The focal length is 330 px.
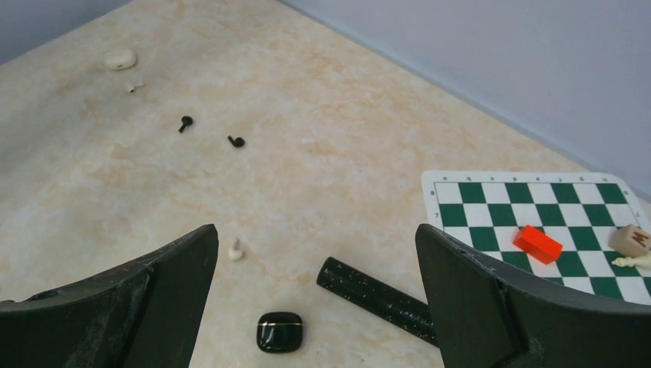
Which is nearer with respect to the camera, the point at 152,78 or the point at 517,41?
the point at 517,41

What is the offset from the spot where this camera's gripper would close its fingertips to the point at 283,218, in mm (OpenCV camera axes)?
(-55, 24, 320)

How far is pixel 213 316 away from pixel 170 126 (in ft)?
1.036

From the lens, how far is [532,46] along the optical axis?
0.495m

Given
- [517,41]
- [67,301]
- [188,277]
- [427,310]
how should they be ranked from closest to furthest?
[67,301]
[188,277]
[427,310]
[517,41]

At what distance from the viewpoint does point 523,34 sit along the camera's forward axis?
0.493m

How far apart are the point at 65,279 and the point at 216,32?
509mm

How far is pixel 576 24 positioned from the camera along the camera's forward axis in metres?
0.443

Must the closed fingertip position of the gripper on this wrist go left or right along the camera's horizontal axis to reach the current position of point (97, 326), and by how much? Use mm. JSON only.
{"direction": "left", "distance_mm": 44}

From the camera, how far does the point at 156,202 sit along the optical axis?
18.59 inches

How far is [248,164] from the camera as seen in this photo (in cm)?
51.1

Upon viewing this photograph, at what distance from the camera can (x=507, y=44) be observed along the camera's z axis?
517 millimetres

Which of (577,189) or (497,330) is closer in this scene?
(497,330)

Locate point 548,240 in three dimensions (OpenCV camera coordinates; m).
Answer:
(0.299, 0.073, 0.441)

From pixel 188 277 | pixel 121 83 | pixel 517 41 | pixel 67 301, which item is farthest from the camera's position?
pixel 121 83

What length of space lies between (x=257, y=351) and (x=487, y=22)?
573 mm

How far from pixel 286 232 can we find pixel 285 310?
103 mm

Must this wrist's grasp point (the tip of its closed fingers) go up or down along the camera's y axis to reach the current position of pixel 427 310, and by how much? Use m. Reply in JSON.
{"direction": "down", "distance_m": 0.123}

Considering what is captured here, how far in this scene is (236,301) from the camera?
410mm

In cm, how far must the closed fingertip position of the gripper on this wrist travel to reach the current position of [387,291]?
27.5

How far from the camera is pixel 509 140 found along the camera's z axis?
1.833 feet

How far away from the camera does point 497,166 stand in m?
0.529

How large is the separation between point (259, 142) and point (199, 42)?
0.924ft

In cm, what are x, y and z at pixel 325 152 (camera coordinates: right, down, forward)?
(0.0, -5.3, 52.9)

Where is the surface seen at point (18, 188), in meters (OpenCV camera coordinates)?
(-0.444, 0.004, 0.474)

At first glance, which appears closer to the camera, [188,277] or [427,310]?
[188,277]

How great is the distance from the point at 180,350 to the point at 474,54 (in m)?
0.612
